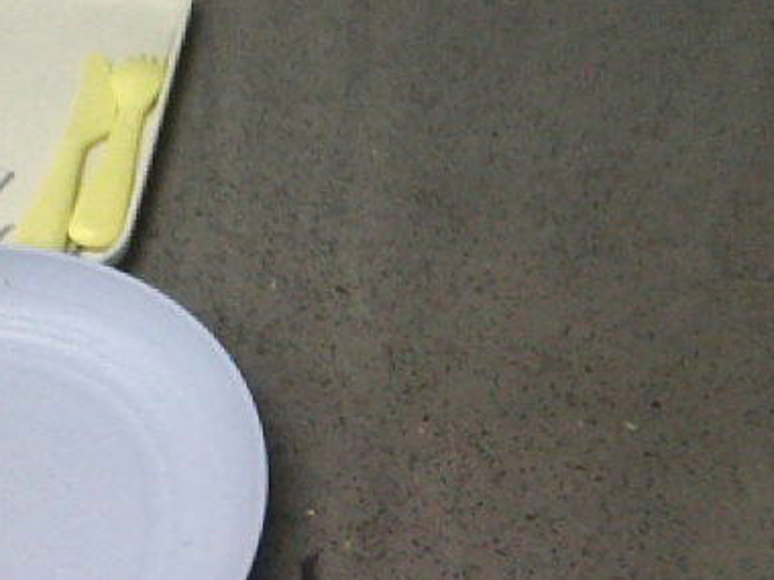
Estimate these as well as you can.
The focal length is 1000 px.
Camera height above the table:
27.0 centimeters
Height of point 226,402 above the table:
2.6 centimeters
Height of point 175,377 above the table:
1.8 centimeters
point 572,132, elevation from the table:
0.0 centimeters
